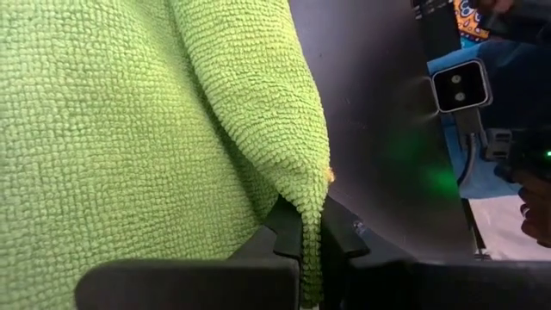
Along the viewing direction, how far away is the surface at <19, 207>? 7.0cm
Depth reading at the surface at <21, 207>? 7.0cm
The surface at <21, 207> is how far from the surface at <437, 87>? 32.6cm
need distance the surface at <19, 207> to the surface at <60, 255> 1.6cm
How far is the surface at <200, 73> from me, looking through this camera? 10.5cm
